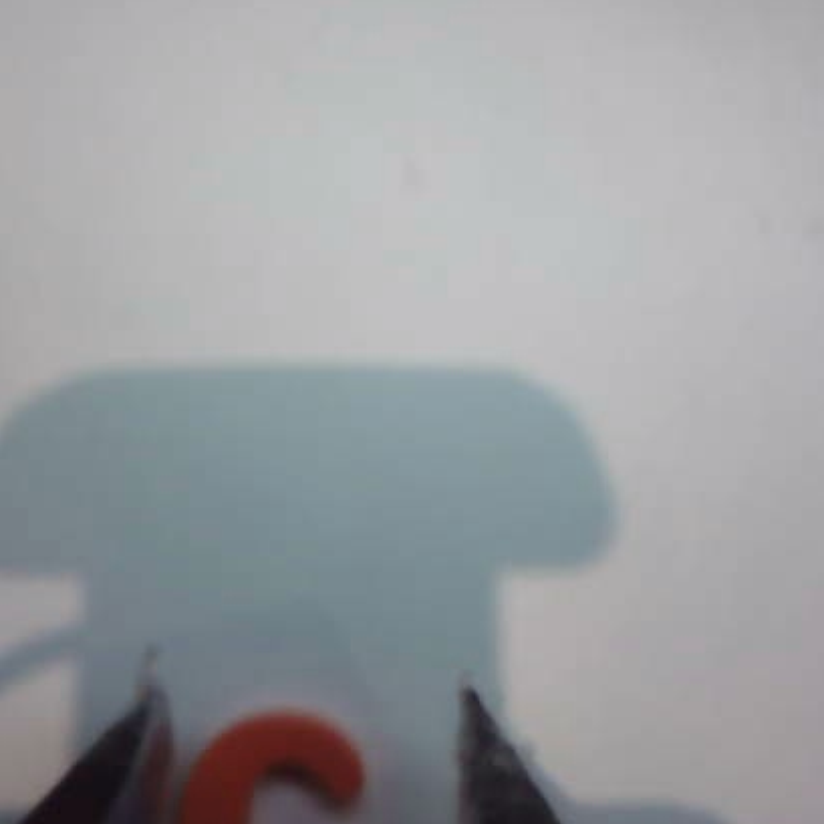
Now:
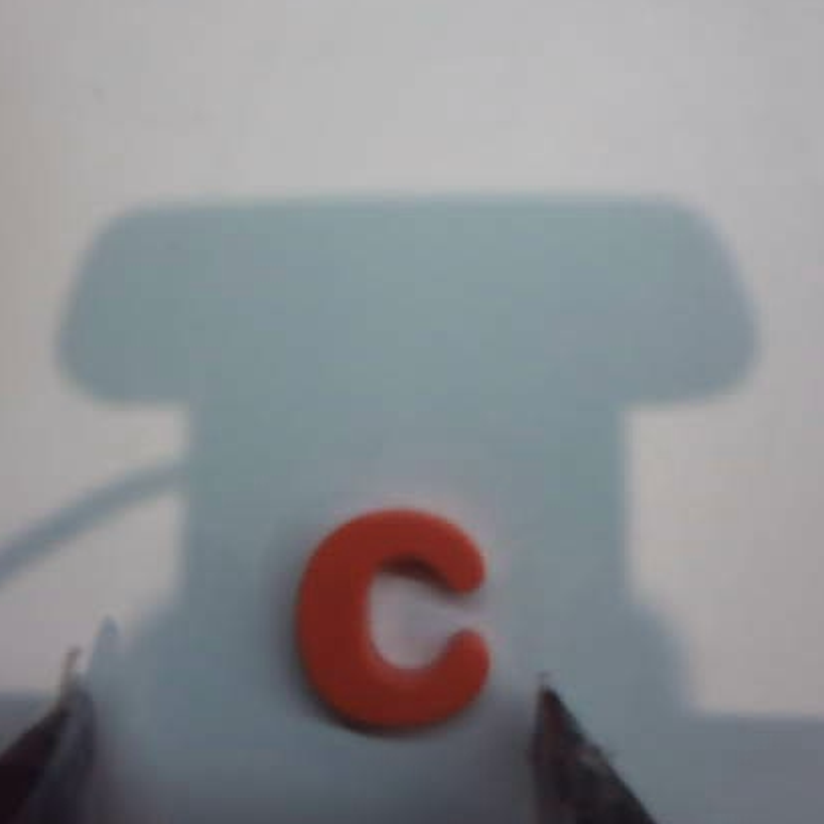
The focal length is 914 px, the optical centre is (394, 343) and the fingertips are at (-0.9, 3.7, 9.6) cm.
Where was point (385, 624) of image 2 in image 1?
out of view
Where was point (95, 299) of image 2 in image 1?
[0, 473]
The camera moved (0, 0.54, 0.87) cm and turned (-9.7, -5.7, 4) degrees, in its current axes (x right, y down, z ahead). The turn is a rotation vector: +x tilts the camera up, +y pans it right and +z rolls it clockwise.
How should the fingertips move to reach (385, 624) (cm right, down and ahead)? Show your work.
Match in image 1: out of view, so can't triangulate
Depth ≈ 11.1 cm
Right of the camera = (x - centre x) · depth / focal length = (385 - 394) · 11.1 / 914 = -0.1 cm
Down from the camera = (y - centre y) · depth / focal length = (624 - 343) · 11.1 / 914 = 3.4 cm
Offset = (right, down, depth) - fingertips = (-0.1, 3.4, 11.1) - (-0.9, 3.7, 9.6) = (0.8, -0.3, 1.5) cm
Would the fingertips close on that exact spot? maybe
